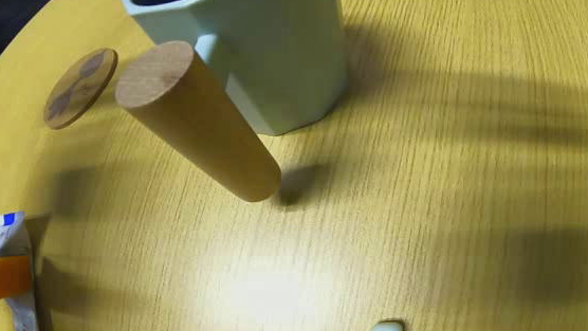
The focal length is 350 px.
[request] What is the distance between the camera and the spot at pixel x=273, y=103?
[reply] 147 millimetres from the camera.
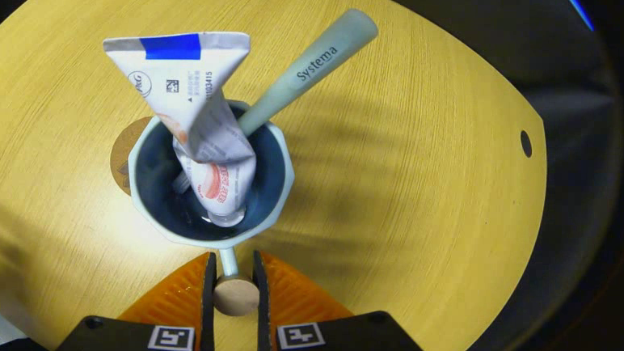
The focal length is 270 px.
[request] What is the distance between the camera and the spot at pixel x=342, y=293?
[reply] 225 millimetres from the camera.
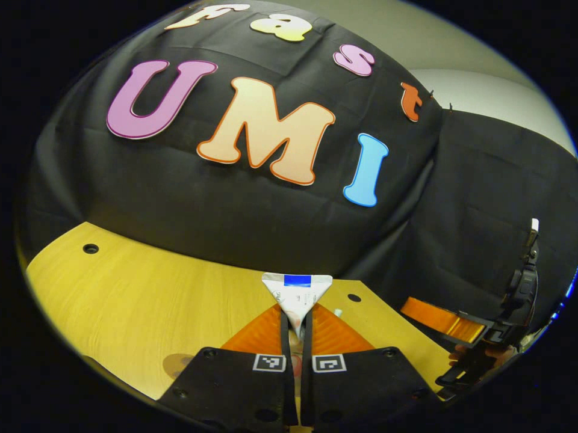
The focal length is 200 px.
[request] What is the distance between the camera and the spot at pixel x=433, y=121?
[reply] 709 millimetres from the camera.
